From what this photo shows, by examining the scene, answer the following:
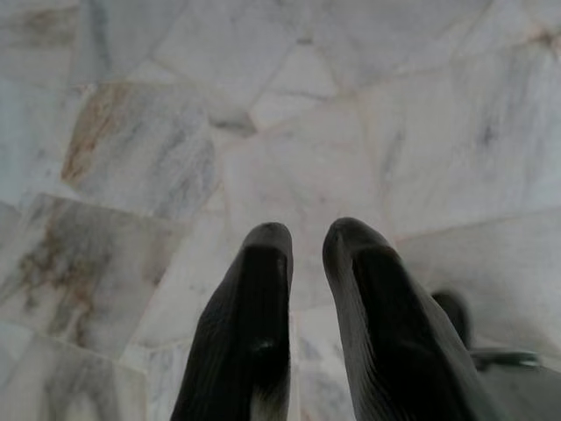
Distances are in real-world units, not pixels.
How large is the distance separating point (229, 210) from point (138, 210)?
23.2 cm

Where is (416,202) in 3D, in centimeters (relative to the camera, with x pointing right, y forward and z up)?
(25.6, 68.5, 1.7)

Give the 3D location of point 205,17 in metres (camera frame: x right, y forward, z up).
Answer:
(-0.193, 0.886, 0.480)

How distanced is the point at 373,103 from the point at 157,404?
0.785 metres

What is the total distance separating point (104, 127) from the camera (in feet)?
2.954

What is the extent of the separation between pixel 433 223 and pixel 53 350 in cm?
91.0

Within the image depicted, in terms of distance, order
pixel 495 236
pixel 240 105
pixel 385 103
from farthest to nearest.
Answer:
pixel 240 105 > pixel 385 103 > pixel 495 236

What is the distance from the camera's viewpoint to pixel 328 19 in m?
0.807

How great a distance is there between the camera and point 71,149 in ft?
3.005

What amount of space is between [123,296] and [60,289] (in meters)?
0.180

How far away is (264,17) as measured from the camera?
0.852 metres

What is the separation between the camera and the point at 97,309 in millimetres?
841

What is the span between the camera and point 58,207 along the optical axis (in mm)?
904

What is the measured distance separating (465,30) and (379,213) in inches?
16.40

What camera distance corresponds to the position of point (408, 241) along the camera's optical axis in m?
0.676

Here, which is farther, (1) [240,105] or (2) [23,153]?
(2) [23,153]

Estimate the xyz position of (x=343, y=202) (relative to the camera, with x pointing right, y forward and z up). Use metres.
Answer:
(0.120, 0.720, 0.018)

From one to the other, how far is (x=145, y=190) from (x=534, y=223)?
80.1cm

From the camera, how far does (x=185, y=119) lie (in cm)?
84.9

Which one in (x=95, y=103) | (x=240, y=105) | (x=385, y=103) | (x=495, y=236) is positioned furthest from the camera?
(x=95, y=103)

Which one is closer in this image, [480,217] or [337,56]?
[480,217]

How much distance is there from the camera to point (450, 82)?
0.712m

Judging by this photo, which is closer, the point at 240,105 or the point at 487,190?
the point at 487,190
